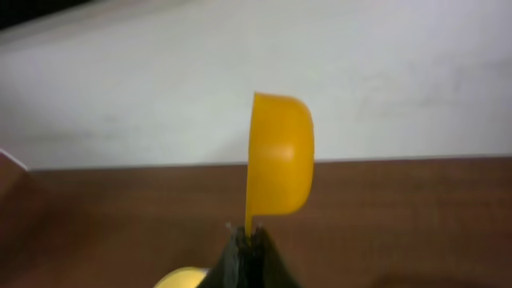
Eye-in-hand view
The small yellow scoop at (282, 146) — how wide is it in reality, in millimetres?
Just about 26 mm.
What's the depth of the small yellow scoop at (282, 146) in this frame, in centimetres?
It's roughly 10.1 cm from the lens.
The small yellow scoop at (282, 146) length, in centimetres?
About 4.9 cm.
